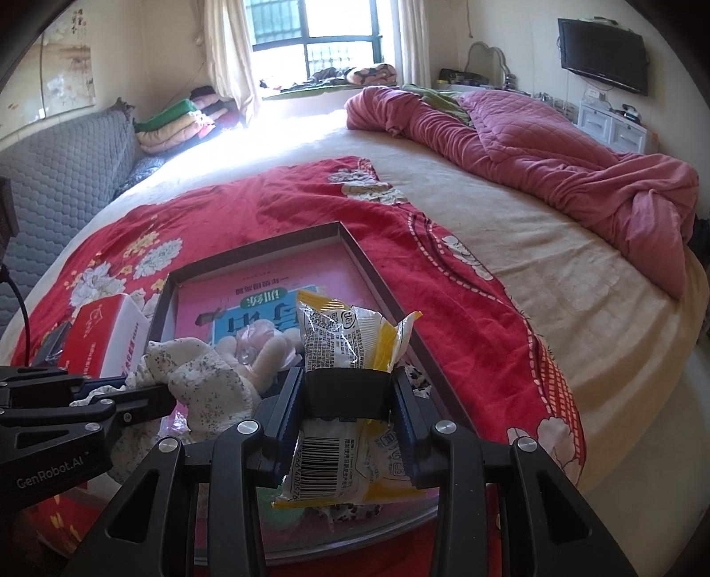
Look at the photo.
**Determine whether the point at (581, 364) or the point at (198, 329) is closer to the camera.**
point at (581, 364)

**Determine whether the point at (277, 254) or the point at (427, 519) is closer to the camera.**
point at (427, 519)

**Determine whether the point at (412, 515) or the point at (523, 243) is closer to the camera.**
point at (412, 515)

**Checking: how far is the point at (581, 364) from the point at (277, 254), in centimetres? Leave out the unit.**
35.3

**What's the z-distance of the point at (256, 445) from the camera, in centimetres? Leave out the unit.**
7.1

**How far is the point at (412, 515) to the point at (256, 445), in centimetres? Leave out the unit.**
11.5

